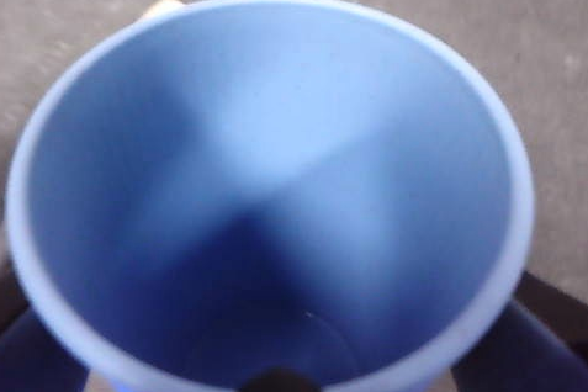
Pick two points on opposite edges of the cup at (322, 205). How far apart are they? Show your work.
Actual size ~ 7.1 cm
Endpoints: (5, 205), (533, 205)
Apparent size = 533 - 5 = 528 px
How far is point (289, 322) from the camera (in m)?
0.16
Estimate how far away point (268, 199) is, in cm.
13.9
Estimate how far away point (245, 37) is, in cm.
11.3
